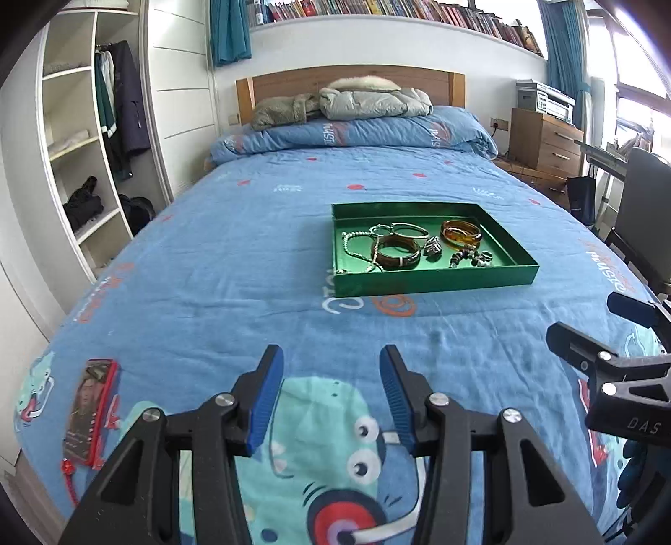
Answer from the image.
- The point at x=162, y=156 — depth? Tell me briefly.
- I'd estimate 103.0 centimetres.
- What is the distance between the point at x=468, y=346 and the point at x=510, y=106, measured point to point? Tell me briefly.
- Close to 211.8 centimetres.
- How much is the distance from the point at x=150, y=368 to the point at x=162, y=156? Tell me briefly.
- I'd say 129.5 centimetres.
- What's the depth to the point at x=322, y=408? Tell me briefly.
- The point at x=322, y=408 sits about 20.8 centimetres away.
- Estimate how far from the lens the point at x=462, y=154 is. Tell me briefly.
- About 107.4 centimetres from the camera.
